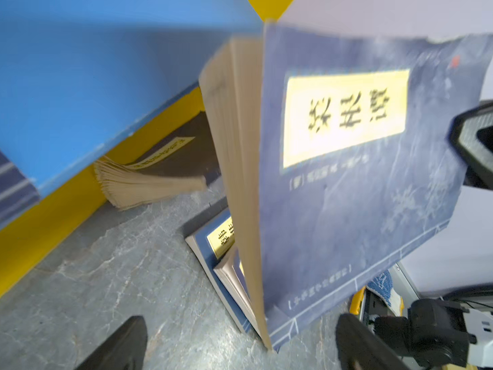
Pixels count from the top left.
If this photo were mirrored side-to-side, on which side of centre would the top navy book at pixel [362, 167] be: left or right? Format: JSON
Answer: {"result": "left"}
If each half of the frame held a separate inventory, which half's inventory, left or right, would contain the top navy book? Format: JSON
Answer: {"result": "right"}
